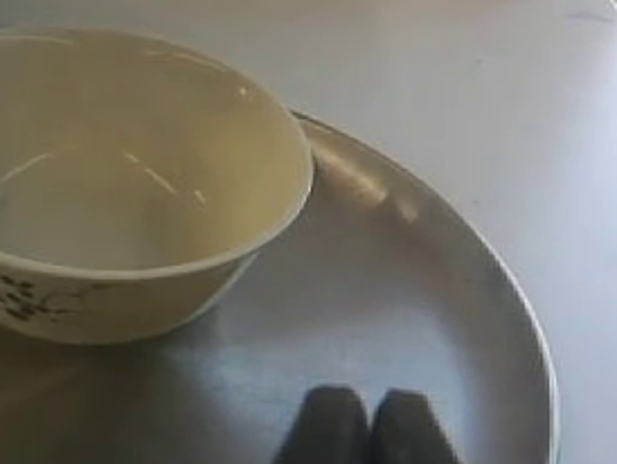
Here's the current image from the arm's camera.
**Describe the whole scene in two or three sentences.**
A cream-coloured bowl with a dark painted design on its outside sits on a round, shiny metal tray. The tray rests on a pale, plain surface. Two dark gripper fingertips poke in at the bottom of the view.

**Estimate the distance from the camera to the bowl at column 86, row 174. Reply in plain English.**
Approximately 0.339 m.

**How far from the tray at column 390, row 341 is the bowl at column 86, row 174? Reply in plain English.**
Roughly 0.105 m in a straight line.

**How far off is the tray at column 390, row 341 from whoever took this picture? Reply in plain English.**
Somewhere near 0.317 m.

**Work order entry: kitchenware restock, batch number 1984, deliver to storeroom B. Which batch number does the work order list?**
Batch number 1984

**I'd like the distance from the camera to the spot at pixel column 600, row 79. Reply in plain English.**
That's 0.488 m.

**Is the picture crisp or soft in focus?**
Soft and slightly blurry

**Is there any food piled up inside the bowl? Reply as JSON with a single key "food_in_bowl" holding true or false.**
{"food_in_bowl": false}

